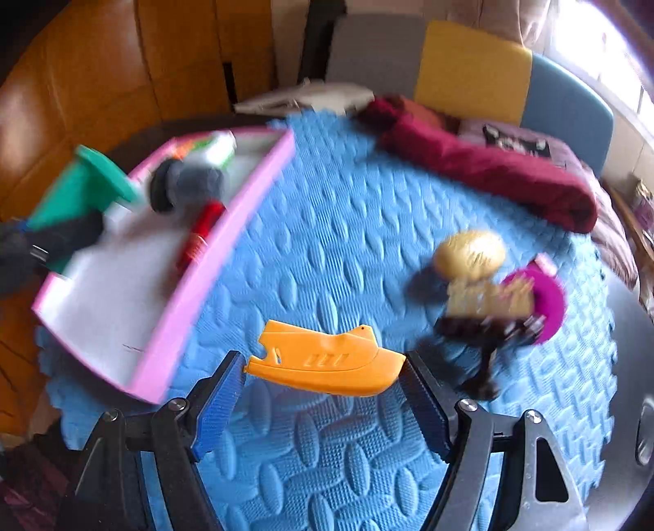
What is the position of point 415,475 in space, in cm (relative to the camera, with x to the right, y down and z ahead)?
(5.0, 10.1, 9.8)

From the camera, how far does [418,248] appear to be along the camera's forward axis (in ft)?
0.607

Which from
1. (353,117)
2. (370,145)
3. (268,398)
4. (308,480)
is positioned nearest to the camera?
(308,480)

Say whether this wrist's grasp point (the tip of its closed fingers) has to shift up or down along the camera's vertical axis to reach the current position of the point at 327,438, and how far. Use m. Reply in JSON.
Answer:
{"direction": "down", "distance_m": 0.043}

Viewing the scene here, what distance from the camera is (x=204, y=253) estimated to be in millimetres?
144

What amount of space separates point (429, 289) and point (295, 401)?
115mm

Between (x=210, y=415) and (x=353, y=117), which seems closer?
(x=210, y=415)

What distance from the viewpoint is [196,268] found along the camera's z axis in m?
0.139

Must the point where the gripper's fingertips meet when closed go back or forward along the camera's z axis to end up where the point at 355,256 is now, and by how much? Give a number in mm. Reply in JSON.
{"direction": "forward", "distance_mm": 51}

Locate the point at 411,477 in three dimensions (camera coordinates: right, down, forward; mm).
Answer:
(48, 102, 97)

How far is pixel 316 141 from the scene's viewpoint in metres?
0.298

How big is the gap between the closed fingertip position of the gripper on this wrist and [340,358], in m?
0.030

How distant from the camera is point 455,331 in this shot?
0.108 m

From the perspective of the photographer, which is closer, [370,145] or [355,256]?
[355,256]

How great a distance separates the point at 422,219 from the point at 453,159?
0.369 feet

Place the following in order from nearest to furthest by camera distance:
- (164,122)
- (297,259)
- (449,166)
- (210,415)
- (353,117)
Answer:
(210,415), (297,259), (449,166), (353,117), (164,122)

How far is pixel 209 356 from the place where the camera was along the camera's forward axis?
0.450 ft

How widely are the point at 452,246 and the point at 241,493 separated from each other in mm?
196

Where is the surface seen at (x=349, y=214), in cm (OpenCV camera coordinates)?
(2.3, -6.0, 20.7)

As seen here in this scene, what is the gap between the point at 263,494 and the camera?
3.67 inches

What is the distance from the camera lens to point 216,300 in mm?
160

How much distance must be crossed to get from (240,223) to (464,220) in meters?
0.203

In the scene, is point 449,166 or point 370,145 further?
point 370,145

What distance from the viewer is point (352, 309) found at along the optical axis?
0.512 ft

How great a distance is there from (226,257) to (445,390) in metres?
0.165

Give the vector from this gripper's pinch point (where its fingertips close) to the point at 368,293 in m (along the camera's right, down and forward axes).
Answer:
(0.029, -0.031, 0.033)

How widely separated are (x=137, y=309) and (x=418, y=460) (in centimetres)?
21.2
